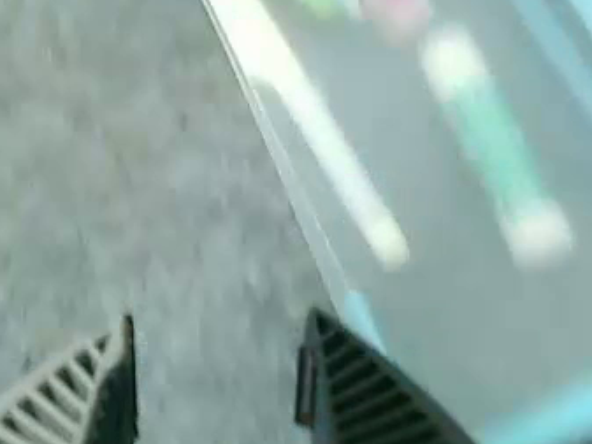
What's the camera depth reading for the surface at (187, 286)?
About 24.1cm.

The pouch at pixel (476, 127) is how far from the camera?
About 25.1cm.

Determine whether the surface at (160, 20) is located at a distance greater than 62cm from the camera. Answer yes or no.
No.

